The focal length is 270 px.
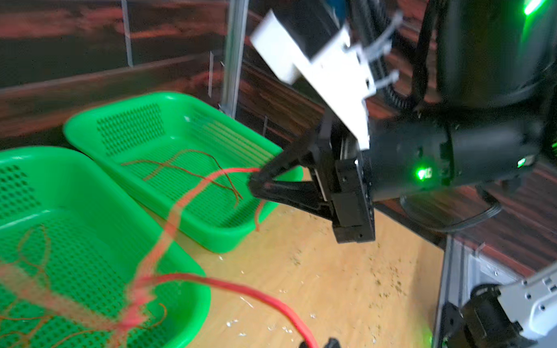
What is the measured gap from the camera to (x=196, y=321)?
1.017 ft

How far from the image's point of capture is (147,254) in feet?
1.31

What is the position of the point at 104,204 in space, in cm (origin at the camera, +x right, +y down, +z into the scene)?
(-25.1, 4.6, 44.2)

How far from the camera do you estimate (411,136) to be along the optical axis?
0.558 feet

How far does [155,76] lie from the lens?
65.2cm

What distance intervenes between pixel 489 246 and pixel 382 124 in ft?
2.16

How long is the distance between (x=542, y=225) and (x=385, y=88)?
2.139 ft

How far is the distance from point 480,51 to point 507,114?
0.135ft

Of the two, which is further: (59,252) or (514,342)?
(59,252)

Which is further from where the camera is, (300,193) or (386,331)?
(386,331)

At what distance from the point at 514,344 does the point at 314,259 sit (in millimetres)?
330

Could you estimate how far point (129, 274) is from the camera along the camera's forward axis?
432mm

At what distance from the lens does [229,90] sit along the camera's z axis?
851 millimetres

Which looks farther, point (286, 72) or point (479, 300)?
point (479, 300)

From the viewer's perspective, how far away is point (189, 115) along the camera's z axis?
691mm

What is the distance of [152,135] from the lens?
0.66m

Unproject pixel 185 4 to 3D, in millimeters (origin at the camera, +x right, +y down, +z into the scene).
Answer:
(-183, -325, 635)
